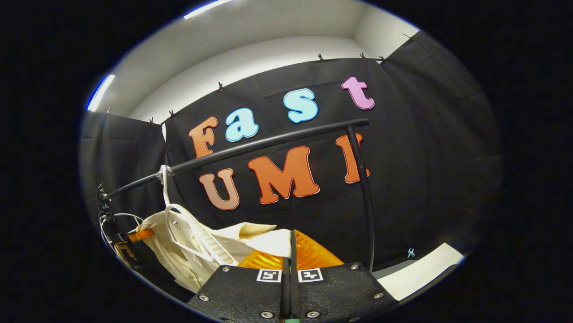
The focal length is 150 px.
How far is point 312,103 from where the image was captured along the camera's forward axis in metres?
0.801

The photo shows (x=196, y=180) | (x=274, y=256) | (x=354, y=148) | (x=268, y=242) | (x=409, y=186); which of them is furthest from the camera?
(x=196, y=180)

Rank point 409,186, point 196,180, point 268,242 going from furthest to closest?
point 196,180
point 409,186
point 268,242

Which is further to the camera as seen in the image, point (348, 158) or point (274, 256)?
point (348, 158)

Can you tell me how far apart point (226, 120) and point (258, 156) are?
402mm

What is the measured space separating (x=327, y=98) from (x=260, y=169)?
0.654 m

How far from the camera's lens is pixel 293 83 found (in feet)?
2.684

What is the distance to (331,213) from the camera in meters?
0.805

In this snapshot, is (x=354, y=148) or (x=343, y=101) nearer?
(x=354, y=148)

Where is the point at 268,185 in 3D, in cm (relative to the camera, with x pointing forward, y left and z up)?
(84.5, 11.3, -13.7)

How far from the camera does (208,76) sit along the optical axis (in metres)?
0.948

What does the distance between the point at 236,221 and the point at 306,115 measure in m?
0.942

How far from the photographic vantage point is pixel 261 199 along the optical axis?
0.858 metres

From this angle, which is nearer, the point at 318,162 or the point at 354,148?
the point at 354,148

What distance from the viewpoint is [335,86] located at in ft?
2.545

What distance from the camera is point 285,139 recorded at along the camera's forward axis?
259 mm

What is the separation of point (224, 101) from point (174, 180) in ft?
2.778

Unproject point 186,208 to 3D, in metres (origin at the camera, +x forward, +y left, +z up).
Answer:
(0.926, 0.855, -0.418)

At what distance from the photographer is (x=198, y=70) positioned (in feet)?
3.183

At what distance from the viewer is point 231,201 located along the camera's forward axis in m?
0.907

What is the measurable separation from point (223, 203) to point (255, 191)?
11.90 inches

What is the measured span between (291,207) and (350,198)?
0.369 meters

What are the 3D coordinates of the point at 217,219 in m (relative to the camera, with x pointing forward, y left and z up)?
(0.976, 0.562, -0.498)
